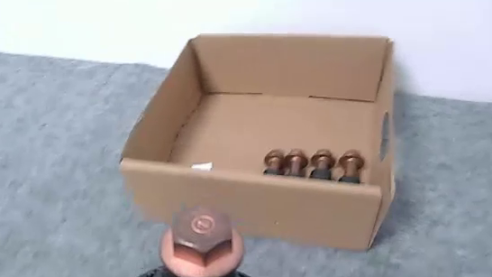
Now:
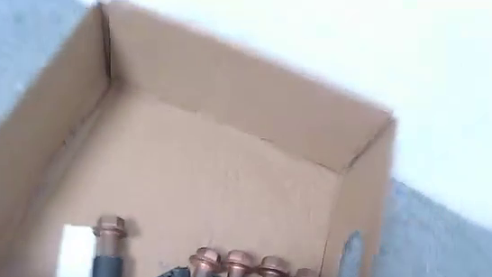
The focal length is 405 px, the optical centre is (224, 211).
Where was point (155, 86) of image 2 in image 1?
[230, 85]
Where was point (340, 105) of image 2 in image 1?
[347, 46]
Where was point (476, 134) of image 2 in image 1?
[451, 37]
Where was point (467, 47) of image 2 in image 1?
out of view
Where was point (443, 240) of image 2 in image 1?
[463, 120]
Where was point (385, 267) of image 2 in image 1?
[420, 144]
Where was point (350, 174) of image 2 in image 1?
[374, 94]
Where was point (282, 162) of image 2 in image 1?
[325, 105]
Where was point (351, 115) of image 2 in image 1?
[357, 50]
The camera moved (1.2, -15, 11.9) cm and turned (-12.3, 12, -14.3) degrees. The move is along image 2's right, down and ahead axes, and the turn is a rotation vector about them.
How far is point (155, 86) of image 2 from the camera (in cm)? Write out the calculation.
In image 1: (230, 85)
Lens distortion: small
Corrected for the turn = (230, 85) rotated by (12.3, -12, 14.3) degrees = (188, -25)
Disparity in y = -25 − 86 = -111 px
Pixels from centre = -25 − 211 = -236 px
Depth = (focal length × move down − pixels from centre × move ahead) / disparity = (405 × (-15) − (-236) × 11.9) / (-111) = (-6075 − (-2808.4)) / (-111) = -3266.6 / (-111) = 29.4 cm
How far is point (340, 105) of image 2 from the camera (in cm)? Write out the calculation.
In image 1: (347, 46)
Lens distortion: small
Corrected for the turn = (347, 46) rotated by (12.3, -12, 14.3) degrees = (317, -25)
Disparity in y = -25 − 105 = -130 px
Pixels from centre = -25 − 211 = -236 px
Depth = (focal length × move down − pixels from centre × move ahead) / disparity = (405 × (-15) − (-236) × 11.9) / (-130) = (-6075 − (-2808.4)) / (-130) = -3266.6 / (-130) = 25.1 cm
